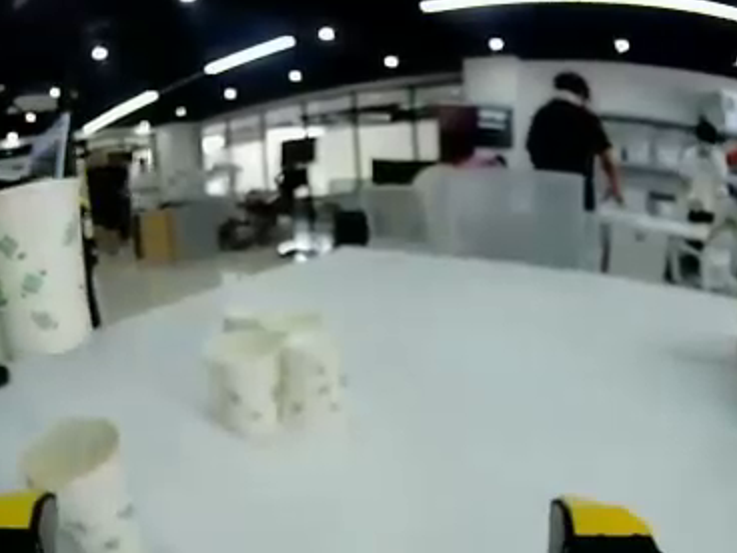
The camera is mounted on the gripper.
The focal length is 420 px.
[request] Compare the depth of the point at (543, 79) and the point at (251, 175); which is closer to the camera?
[reply] the point at (543, 79)
[request] I'd like to know which is nearer the camera: the point at (531, 181) or the point at (333, 383).
[reply] the point at (333, 383)
[request] How big is the depth gap between the point at (249, 195) and the point at (597, 59)? Measure in meters.
[reply] 1.39 m
[request] Checking: how far is the point at (485, 41) from my camera right now? Measure in meters.
[reply] 4.45 m
[request] what's the real distance the point at (531, 181) to the point at (485, 41)
Measure in meters.
[reply] 4.35 m
